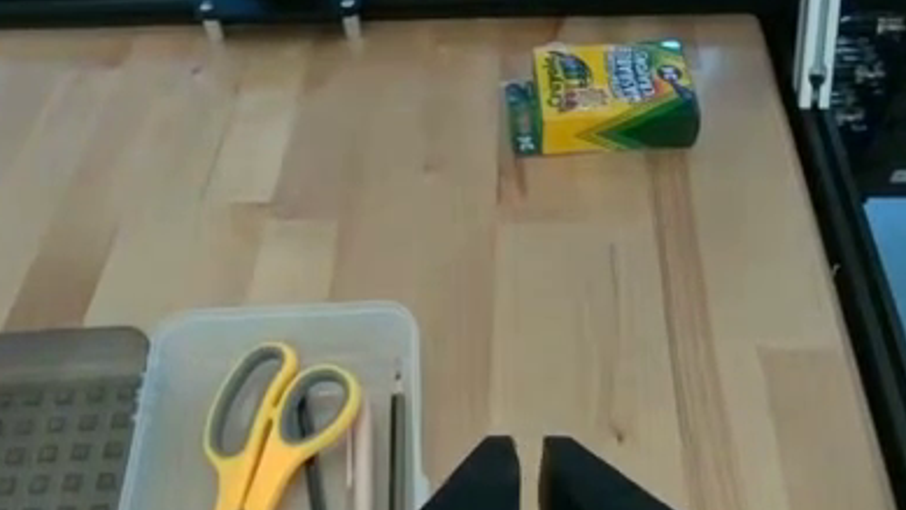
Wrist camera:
How long would the green-and-yellow crayon box at <606, 98> be if I held it up to a ruler?
[A] 7.0 cm [B] 12.0 cm
[B]

please estimate depth for the yellow-handled scissors at <259, 462>
[A] 19.3 cm [B] 63.8 cm [C] 35.1 cm
[C]

